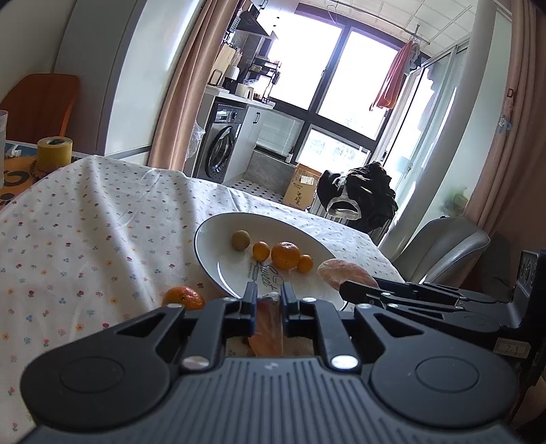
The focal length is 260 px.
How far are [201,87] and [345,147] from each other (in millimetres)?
2004

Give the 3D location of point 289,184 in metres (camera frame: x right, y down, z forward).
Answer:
(0.215, -0.485, 2.843)

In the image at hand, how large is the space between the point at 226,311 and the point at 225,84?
2203mm

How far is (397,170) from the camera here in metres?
1.85

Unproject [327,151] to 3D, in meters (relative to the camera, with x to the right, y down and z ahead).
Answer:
(0.658, -0.879, 2.800)

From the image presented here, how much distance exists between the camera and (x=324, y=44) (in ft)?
7.53

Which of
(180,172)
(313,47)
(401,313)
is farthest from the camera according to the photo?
(313,47)

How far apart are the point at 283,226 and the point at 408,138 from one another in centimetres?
196.9

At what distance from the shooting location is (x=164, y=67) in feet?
2.92

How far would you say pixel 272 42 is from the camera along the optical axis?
240.0 centimetres

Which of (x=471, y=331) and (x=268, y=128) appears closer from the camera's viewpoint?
(x=471, y=331)

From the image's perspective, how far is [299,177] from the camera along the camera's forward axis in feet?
8.32

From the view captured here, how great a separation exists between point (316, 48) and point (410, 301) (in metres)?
3.05

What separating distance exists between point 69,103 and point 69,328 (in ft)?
3.17

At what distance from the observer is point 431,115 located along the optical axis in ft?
4.26

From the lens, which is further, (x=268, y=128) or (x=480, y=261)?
(x=268, y=128)

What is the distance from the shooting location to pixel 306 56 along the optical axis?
241.0cm

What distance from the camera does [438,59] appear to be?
1.39 m

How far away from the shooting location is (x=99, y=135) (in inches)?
30.49

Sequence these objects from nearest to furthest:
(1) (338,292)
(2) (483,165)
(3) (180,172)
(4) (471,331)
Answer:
(4) (471,331) → (1) (338,292) → (3) (180,172) → (2) (483,165)

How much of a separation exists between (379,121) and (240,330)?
2905 mm

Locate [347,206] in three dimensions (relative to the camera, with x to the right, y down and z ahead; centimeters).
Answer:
(40.4, -10.8, 127.7)

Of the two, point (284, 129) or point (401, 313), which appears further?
point (284, 129)
